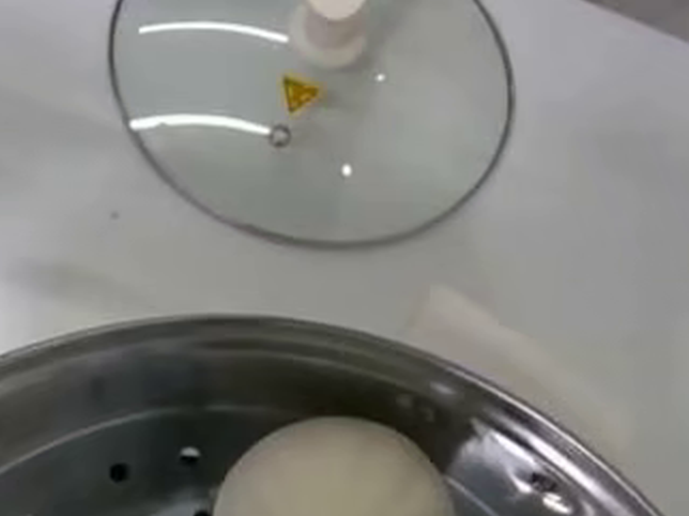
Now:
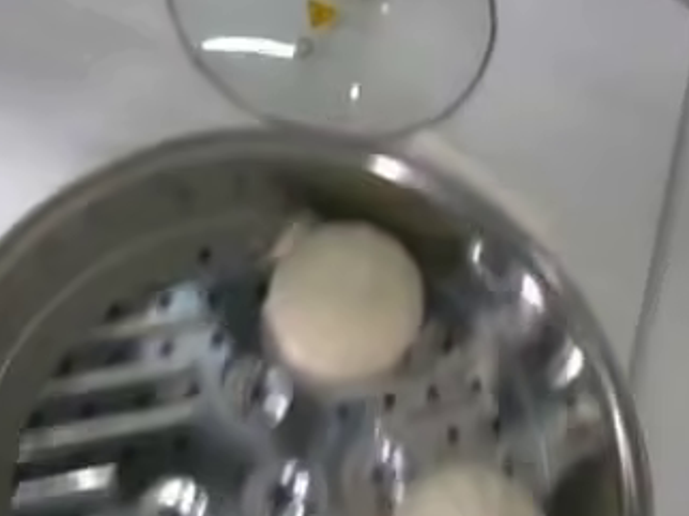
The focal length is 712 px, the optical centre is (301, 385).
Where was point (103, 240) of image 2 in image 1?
out of view
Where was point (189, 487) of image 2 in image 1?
out of view
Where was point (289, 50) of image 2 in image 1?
[262, 131]
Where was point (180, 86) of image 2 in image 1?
[128, 188]
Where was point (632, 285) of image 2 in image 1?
out of view
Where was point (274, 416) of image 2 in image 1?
out of view
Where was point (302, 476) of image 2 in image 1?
out of view
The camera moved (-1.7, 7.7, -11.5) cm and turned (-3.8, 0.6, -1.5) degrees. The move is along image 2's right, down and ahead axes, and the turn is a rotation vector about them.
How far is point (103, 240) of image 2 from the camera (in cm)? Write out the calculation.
In image 1: out of view, so can't triangulate
Depth ~ 32.5 cm
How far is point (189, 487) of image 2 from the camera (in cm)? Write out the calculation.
In image 1: out of view, so can't triangulate
Depth ~ 33.4 cm
